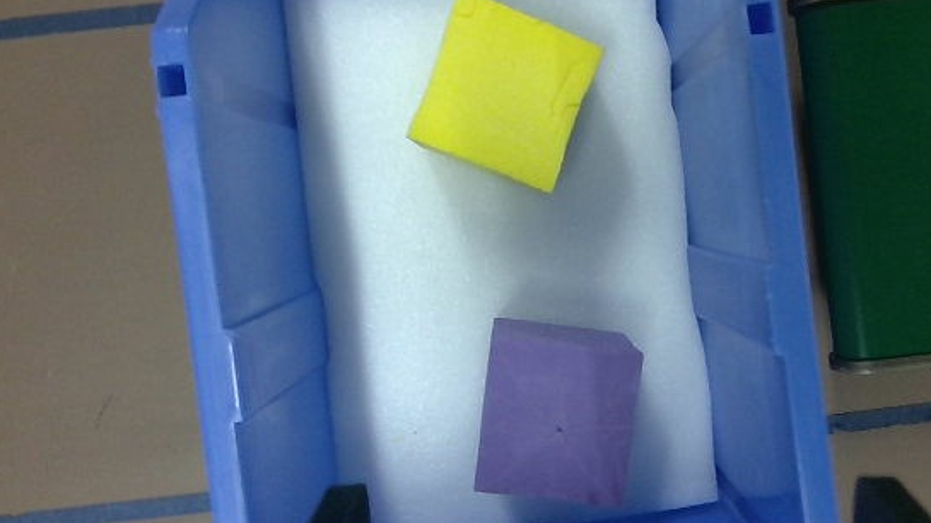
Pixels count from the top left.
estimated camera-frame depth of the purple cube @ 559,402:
30.1 centimeters.
